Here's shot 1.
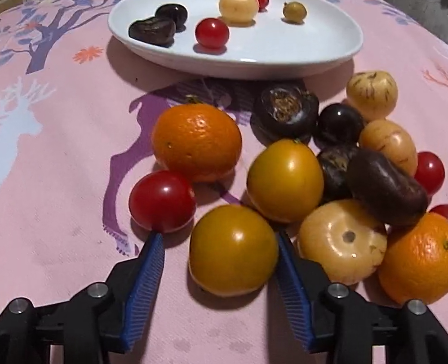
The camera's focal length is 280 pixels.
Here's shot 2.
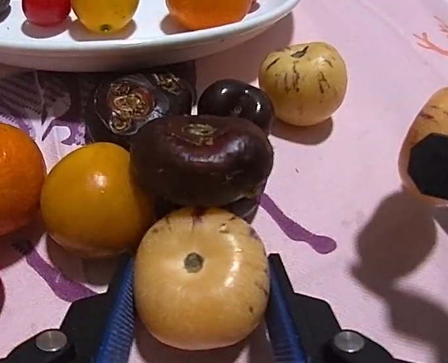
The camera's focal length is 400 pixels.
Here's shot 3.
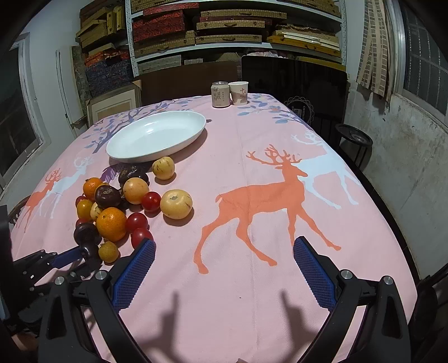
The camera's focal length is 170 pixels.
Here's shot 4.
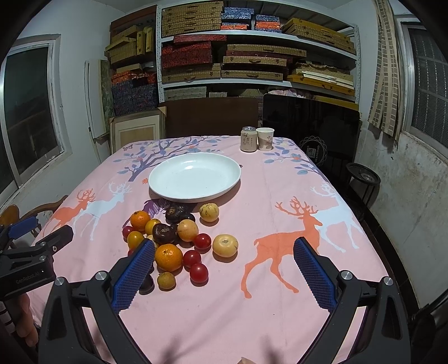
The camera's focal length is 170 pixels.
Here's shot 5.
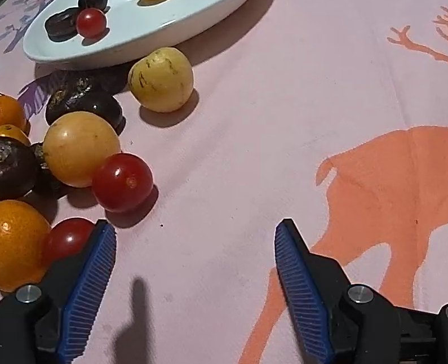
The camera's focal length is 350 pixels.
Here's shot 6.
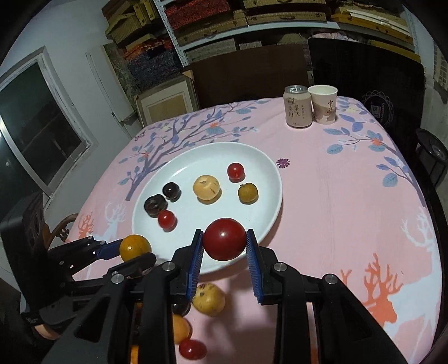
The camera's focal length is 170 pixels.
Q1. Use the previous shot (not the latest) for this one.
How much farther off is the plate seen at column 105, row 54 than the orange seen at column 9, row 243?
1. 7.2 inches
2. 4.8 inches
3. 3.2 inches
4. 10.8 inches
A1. 3. 3.2 inches

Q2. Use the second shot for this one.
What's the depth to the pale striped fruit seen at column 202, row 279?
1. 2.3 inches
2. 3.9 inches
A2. 2. 3.9 inches

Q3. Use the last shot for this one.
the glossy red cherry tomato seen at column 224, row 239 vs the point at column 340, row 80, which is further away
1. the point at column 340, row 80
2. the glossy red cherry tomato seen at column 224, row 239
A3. 1. the point at column 340, row 80

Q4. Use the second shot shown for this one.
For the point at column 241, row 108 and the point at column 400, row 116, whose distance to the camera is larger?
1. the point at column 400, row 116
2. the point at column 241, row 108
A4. 1. the point at column 400, row 116

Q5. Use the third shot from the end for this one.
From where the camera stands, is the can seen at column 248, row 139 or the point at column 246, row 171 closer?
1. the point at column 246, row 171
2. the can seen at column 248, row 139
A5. 1. the point at column 246, row 171

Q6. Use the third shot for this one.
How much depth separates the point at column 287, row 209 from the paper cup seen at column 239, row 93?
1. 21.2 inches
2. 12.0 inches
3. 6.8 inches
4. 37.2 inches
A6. 2. 12.0 inches

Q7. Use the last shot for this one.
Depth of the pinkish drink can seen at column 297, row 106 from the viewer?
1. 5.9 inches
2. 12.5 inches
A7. 2. 12.5 inches

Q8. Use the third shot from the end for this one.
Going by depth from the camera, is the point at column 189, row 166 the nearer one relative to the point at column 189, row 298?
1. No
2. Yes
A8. 1. No

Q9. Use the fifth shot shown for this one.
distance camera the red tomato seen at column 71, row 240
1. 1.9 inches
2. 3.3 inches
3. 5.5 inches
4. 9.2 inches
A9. 3. 5.5 inches

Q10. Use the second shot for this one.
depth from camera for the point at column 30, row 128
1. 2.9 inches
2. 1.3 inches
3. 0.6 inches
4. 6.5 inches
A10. 4. 6.5 inches

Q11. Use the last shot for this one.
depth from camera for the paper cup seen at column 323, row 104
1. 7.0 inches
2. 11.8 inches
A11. 2. 11.8 inches

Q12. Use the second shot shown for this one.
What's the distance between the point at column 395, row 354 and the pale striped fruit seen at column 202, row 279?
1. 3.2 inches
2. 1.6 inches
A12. 1. 3.2 inches

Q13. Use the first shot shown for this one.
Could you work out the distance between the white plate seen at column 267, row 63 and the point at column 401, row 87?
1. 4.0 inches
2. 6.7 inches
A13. 2. 6.7 inches

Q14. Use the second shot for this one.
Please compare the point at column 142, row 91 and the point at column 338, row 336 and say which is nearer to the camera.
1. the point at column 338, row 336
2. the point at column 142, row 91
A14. 1. the point at column 338, row 336

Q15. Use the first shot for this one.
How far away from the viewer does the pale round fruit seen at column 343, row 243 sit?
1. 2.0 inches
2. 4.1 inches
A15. 2. 4.1 inches

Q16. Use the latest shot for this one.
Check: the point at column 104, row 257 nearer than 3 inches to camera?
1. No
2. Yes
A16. 1. No

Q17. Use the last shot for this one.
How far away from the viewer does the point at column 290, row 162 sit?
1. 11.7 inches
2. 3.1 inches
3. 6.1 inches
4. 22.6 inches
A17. 1. 11.7 inches

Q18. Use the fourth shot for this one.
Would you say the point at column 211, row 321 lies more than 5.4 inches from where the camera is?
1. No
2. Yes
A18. 2. Yes

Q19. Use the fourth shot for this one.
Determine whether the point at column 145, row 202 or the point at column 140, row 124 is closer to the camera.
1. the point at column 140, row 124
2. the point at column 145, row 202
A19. 2. the point at column 145, row 202

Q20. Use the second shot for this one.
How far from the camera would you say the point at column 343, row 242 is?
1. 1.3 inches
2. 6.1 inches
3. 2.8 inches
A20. 2. 6.1 inches

